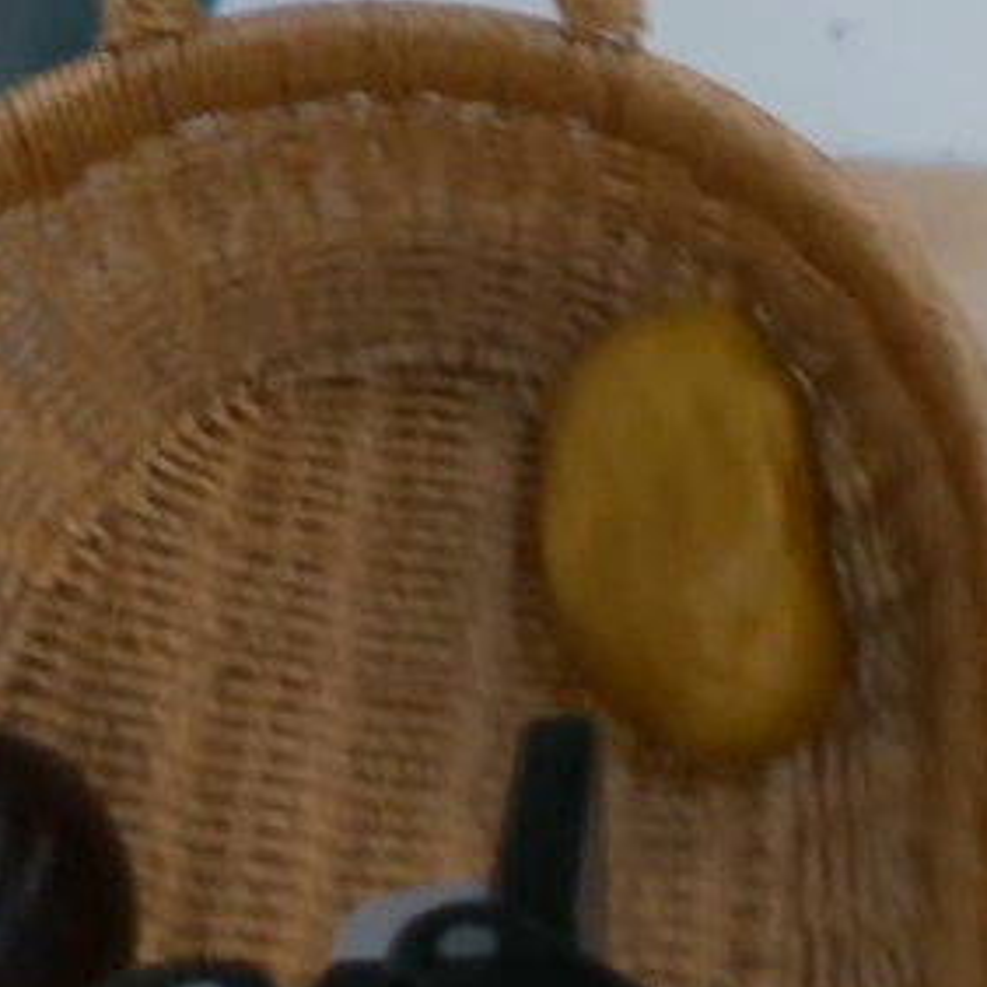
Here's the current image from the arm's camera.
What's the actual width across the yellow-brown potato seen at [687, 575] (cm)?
The breadth of the yellow-brown potato seen at [687, 575] is about 5.3 centimeters.

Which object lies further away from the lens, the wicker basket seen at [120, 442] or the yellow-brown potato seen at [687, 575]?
Depth comparison of the wicker basket seen at [120, 442] and the yellow-brown potato seen at [687, 575]: the farther is the wicker basket.

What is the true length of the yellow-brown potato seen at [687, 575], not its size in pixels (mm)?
Along its longest axis, the yellow-brown potato seen at [687, 575] measures 89 millimeters.

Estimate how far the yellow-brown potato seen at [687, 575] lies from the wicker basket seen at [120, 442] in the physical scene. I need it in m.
The estimated distance from the yellow-brown potato seen at [687, 575] to the wicker basket seen at [120, 442] is 0.147 meters.

